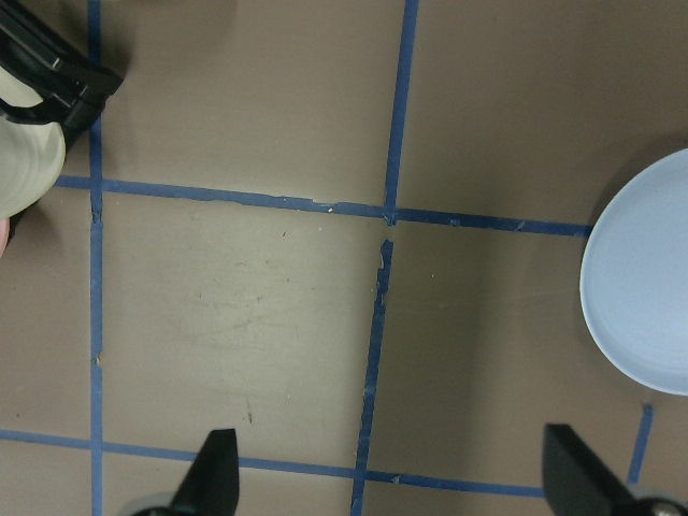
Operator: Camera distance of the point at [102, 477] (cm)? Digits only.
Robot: 46.1
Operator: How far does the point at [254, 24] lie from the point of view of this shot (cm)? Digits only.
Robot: 37.6
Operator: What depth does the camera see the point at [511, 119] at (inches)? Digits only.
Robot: 15.1
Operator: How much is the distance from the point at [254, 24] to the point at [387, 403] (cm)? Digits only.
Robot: 32.7
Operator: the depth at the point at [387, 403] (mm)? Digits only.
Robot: 435
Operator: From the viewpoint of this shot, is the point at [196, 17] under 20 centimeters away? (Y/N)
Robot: N.
